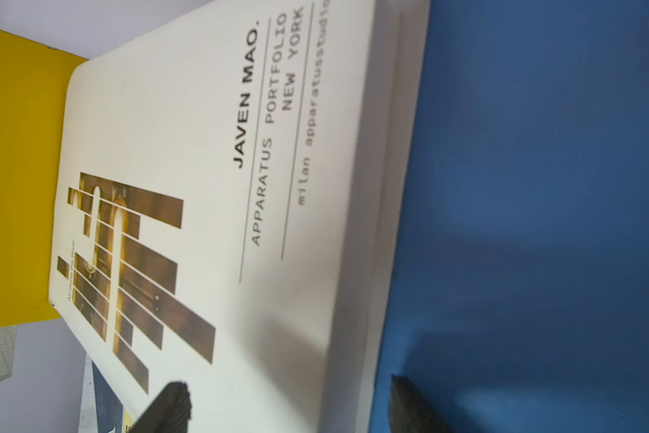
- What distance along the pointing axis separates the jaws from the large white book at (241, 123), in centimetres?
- 4.8 cm
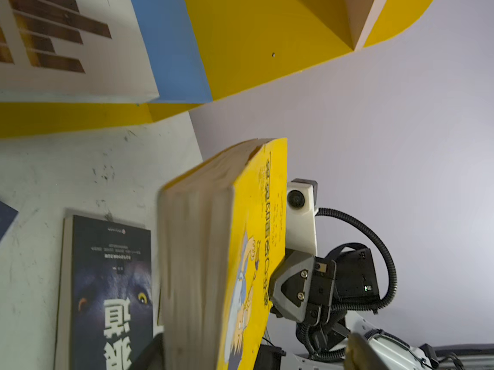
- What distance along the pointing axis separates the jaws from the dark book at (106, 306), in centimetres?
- 21.4 cm
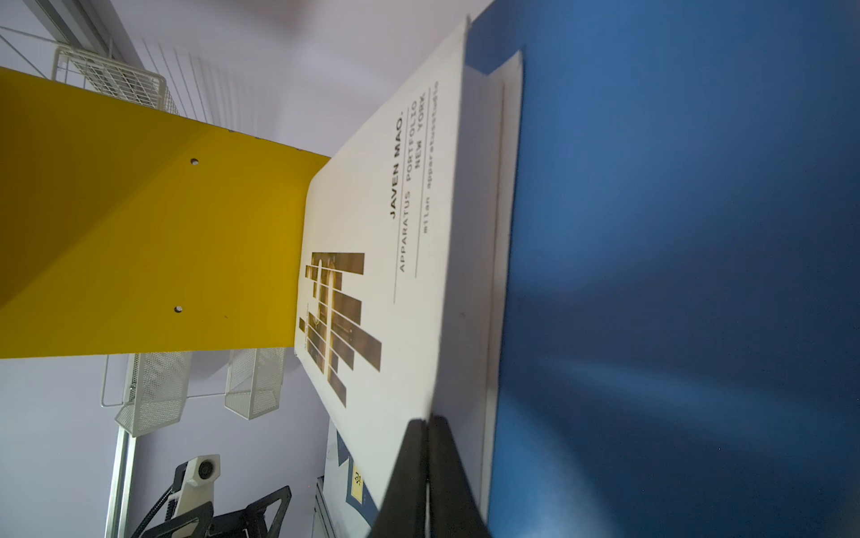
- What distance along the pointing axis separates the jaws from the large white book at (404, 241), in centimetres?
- 4.7 cm
